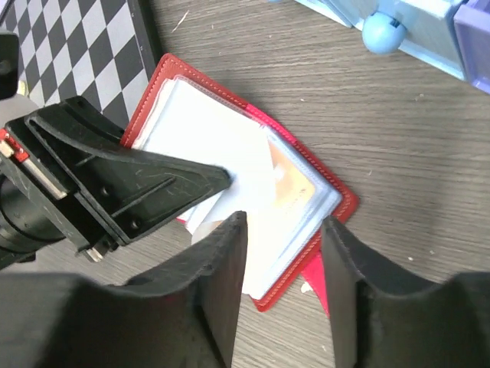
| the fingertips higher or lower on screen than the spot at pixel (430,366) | higher |
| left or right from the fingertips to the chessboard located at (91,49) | left |
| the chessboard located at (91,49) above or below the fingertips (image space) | above |
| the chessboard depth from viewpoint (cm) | 32 |
